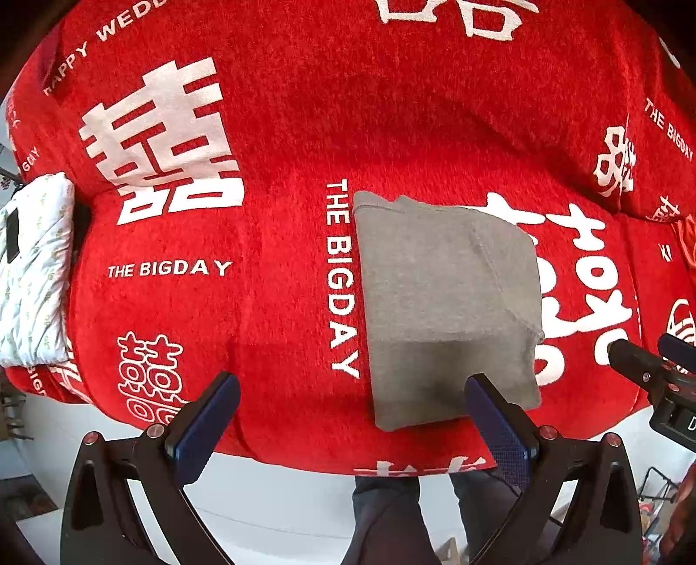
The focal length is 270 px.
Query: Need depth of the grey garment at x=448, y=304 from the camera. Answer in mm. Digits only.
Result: 289
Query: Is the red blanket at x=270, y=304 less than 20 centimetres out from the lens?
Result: No.
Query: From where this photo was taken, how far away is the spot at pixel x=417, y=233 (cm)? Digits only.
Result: 32.3
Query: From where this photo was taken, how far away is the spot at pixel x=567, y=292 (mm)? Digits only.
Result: 321
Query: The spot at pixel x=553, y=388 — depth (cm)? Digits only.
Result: 29.3
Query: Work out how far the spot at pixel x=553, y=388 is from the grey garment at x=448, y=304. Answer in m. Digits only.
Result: 0.225
